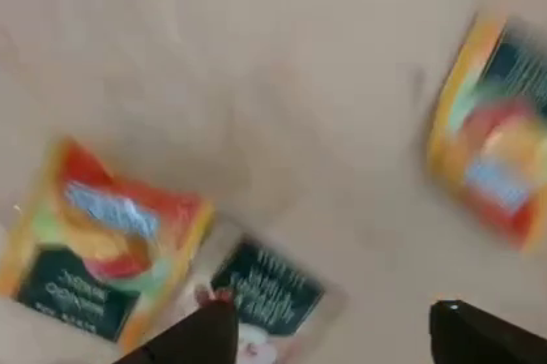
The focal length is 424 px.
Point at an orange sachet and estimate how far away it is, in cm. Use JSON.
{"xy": [97, 249], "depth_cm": 16.6}
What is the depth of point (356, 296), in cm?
19.2
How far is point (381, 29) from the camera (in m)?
0.17
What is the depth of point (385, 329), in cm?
19.9
